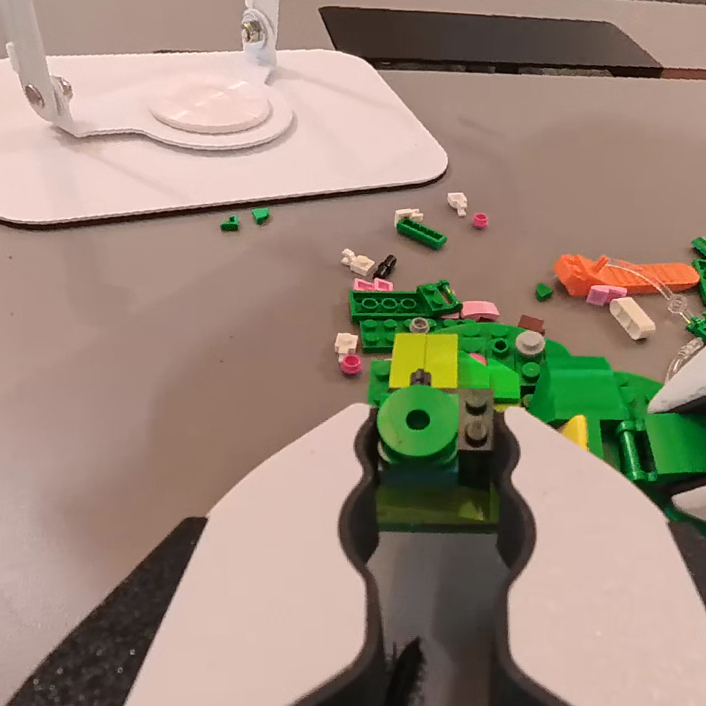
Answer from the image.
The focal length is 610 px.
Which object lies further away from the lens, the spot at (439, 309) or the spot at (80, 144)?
The spot at (80, 144) is further.
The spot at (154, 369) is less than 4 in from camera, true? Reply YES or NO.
NO
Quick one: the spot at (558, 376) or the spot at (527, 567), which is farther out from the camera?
My answer is the spot at (558, 376).
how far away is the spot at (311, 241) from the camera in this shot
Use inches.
It's about 11.6 in away.
